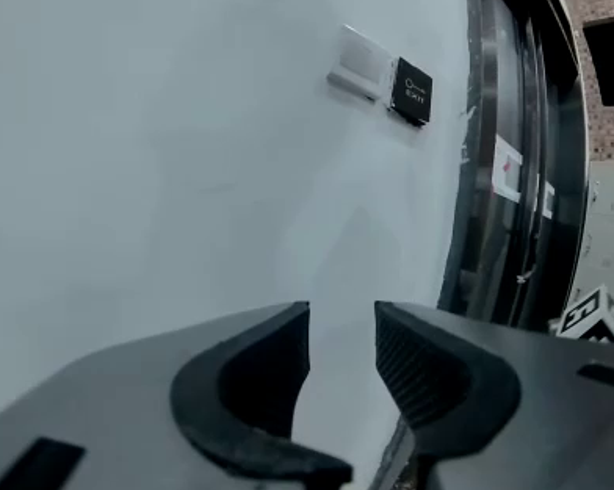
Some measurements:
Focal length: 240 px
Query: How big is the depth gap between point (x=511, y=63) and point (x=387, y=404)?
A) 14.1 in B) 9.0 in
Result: B
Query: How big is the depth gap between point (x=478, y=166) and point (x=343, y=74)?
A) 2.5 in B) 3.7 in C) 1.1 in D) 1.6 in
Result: B
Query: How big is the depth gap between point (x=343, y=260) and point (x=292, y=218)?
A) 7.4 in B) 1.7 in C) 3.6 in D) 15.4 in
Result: B
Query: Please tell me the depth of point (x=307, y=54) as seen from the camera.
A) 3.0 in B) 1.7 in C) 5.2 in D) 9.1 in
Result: D
